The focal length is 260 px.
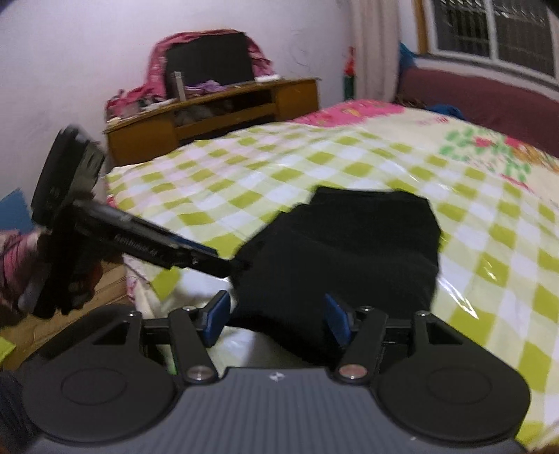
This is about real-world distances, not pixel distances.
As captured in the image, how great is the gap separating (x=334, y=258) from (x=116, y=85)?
1703mm

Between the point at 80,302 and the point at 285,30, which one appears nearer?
the point at 80,302

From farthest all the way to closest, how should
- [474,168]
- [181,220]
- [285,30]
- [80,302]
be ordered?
1. [285,30]
2. [474,168]
3. [181,220]
4. [80,302]

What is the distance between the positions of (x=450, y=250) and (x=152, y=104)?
1497mm

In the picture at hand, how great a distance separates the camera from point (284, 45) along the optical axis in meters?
1.68

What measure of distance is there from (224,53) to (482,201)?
1674 mm

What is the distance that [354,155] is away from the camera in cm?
58.4

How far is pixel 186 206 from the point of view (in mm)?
504

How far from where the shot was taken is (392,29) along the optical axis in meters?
1.58

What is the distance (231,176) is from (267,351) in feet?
1.53

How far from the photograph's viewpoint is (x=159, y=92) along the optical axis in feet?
4.08

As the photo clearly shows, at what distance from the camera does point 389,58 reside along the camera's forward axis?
5.700 ft

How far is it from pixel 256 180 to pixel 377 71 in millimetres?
2102

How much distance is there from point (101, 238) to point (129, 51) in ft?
5.53

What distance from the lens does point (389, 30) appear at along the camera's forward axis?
1594 mm

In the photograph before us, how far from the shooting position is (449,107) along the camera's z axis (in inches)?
54.68

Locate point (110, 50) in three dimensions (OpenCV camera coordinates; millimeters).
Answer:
(-1022, -1135, 1039)

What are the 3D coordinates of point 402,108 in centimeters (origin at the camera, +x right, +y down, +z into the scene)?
(67.4, -67.9, 114.9)

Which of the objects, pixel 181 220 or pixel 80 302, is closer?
pixel 80 302

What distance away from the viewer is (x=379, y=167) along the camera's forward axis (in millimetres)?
527

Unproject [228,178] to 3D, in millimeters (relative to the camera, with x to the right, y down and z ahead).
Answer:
(-115, -136, 606)

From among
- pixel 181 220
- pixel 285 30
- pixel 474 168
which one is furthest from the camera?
pixel 285 30

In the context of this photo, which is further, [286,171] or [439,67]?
[439,67]
